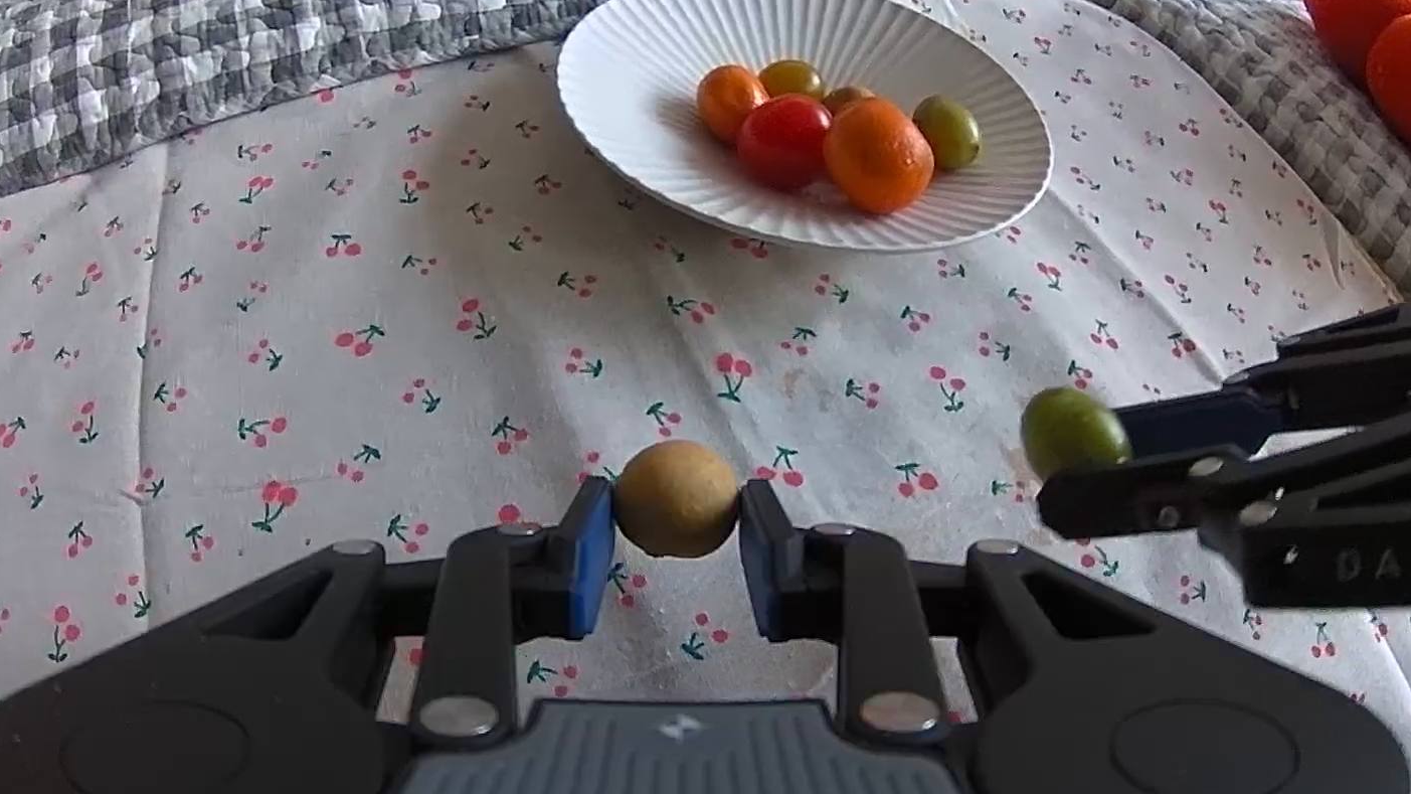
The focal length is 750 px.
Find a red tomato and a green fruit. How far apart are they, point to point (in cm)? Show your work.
Red tomato: pixel (779, 140), depth ~ 28.1 cm
Green fruit: pixel (1070, 426), depth ~ 17.2 cm
Offset across the image ~ 11.4 cm
Depth offset = 28.1 - 17.2 = 10.9 cm
Distance = sqrt(offset across the image**2 + depth offset**2) = sqrt(11.4**2 + 10.9**2) = 15.8 cm
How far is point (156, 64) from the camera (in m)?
0.292
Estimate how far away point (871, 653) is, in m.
0.071
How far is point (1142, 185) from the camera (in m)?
0.347
